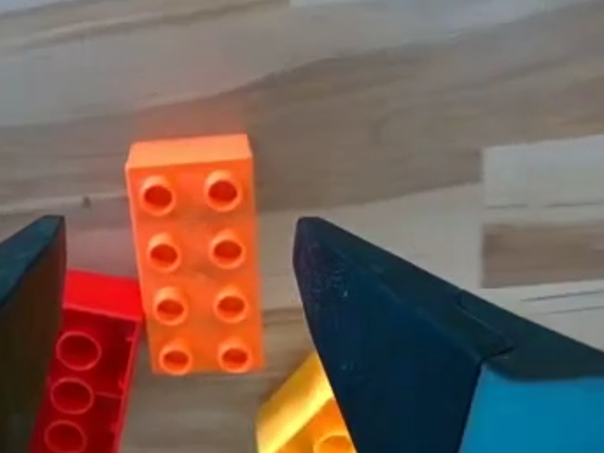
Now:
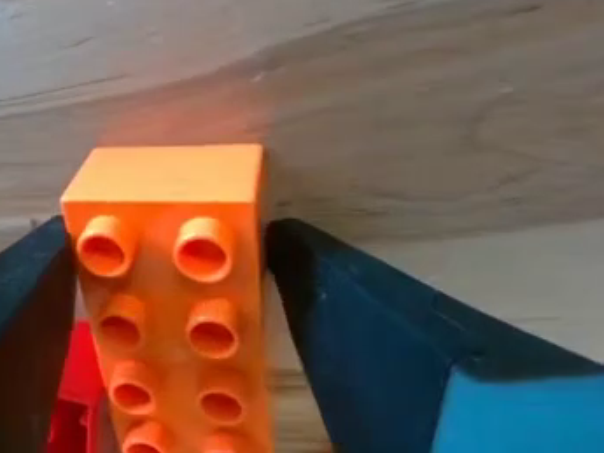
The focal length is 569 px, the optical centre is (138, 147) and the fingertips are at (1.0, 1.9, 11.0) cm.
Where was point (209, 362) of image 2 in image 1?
[225, 271]
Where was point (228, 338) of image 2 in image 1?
[238, 251]
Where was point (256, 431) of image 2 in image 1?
[250, 329]
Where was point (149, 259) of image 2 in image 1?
[186, 204]
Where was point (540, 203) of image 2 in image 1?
[414, 177]
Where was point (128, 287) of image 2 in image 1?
[172, 222]
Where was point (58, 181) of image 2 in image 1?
[107, 167]
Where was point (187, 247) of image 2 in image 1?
[212, 189]
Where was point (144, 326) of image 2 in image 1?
[181, 250]
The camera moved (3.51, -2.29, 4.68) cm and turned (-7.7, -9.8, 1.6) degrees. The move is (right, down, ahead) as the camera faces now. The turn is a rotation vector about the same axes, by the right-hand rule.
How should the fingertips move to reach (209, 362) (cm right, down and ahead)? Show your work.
Same point in image 1: (225, 271)
Lens distortion: small
Without the rotation = (225, 271) rotated by (7.7, 9.8, -1.6) degrees = (328, 192)
Disparity in y = 192 - 362 = -170 px
Pixels from centre = 192 - 147 = 45 px
Depth = (focal length · move down - pixels from centre · move ahead) / disparity = (569 · (-2.29) - 45 · 4.68) / (-170) = (-1303.01 - 210.6) / (-170) = -1513.61 / (-170) = 8.9 cm
Right of the camera = (x - centre x) · depth / focal length = (209 - 138) · 8.9 / 569 = 1.1 cm
Down from the camera = (y - centre y) · depth / focal length = (362 - 147) · 8.9 / 569 = 3.4 cm
Offset = (right, down, depth) - fingertips = (1.1, 3.4, 8.9) - (1.0, 1.9, 11.0) = (0.1, 1.5, -2.1) cm
Would the fingertips close on that exact spot? yes
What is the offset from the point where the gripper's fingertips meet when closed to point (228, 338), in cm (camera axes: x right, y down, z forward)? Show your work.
Same point in image 1: (238, 251)
Lens distortion: small
Without the rotation = (238, 251) rotated by (7.7, 9.8, -1.6) degrees = (342, 172)
Disparity in y = 172 - 338 = -166 px
Pixels from centre = 172 - 147 = 25 px
Depth = (focal length · move down - pixels from centre · move ahead) / disparity = (569 · (-2.29) - 25 · 4.68) / (-166) = (-1303.01 - 117) / (-166) = -1420.01 / (-166) = 8.6 cm
Right of the camera = (x - centre x) · depth / focal length = (228 - 138) · 8.6 / 569 = 1.4 cm
Down from the camera = (y - centre y) · depth / focal length = (338 - 147) · 8.6 / 569 = 2.9 cm
Offset = (right, down, depth) - fingertips = (1.4, 2.9, 8.6) - (1.0, 1.9, 11.0) = (0.4, 1.0, -2.4) cm
Would the fingertips close on that exact spot? maybe
